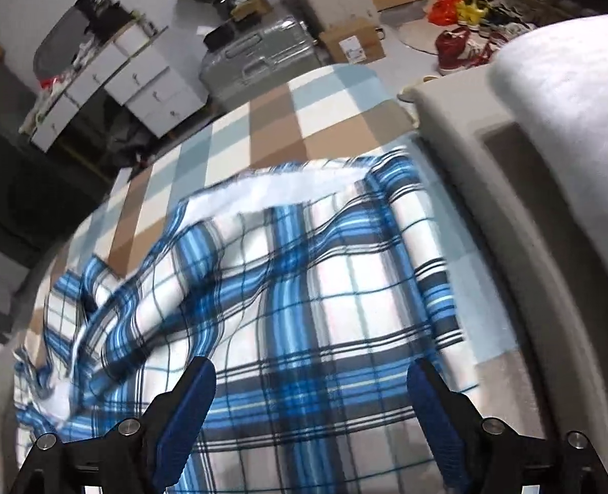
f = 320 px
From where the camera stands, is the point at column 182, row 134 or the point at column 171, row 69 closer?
The point at column 171, row 69 is nearer the lens.
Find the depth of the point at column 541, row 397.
Approximately 11.2 centimeters.
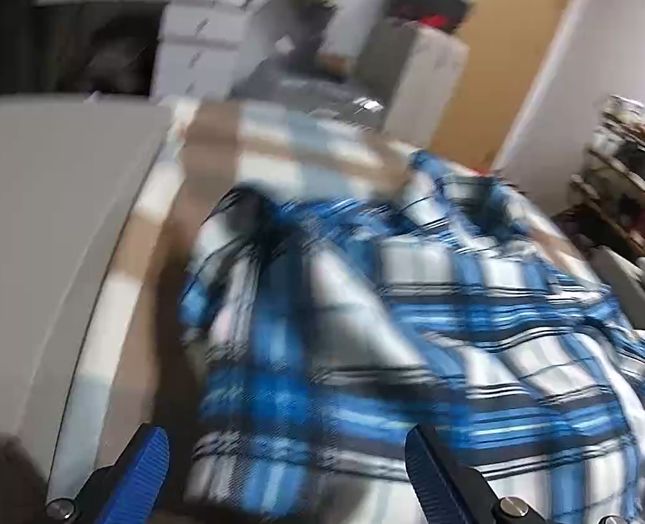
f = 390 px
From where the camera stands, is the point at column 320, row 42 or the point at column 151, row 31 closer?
The point at column 151, row 31 is nearer the lens.
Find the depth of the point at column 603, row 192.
Approximately 130.4 centimeters.
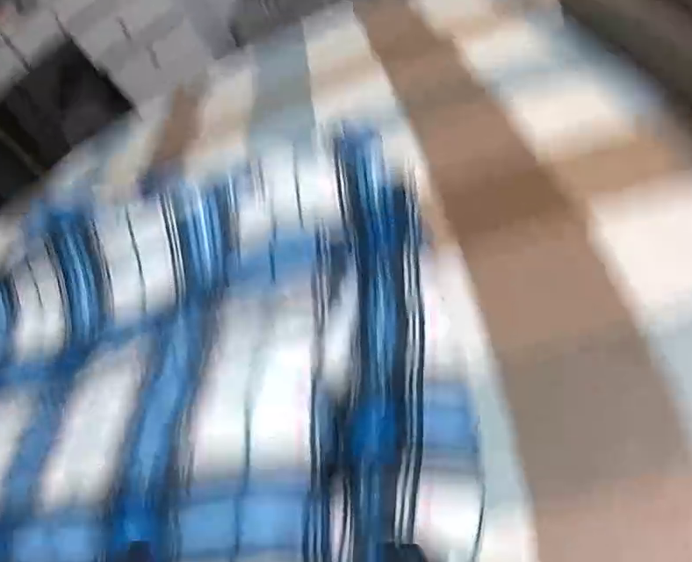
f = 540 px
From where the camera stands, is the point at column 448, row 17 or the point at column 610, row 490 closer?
The point at column 610, row 490 is nearer the lens.
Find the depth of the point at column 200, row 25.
Approximately 158.1 centimeters.
